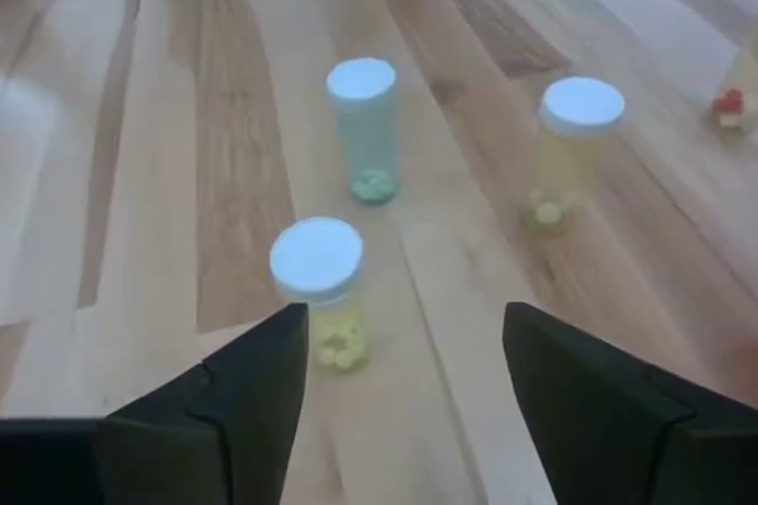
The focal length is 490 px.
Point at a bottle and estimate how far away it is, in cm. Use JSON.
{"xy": [318, 248], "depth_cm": 13.8}
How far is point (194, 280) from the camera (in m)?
0.210
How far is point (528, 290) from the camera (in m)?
0.192
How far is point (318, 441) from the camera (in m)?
0.165
